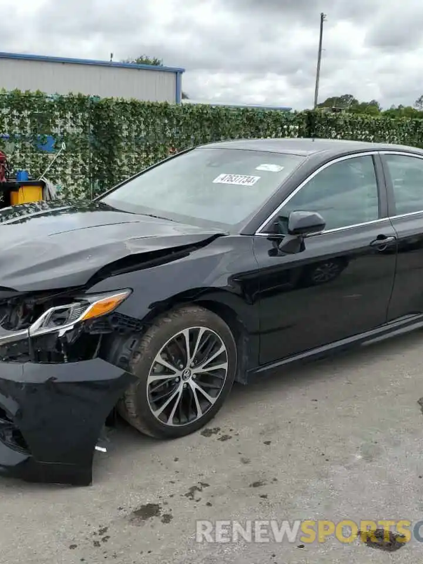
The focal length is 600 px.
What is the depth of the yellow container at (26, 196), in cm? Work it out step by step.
Opposite edges: (10, 196), (42, 191)
True size ≈ 37.6 cm
Apparent size = √((42 - 10)² + (196 - 191)²) = 32 px
Depth = focal length · true size / apparent size = 600 · 37.6 / 32 = 705.0 cm
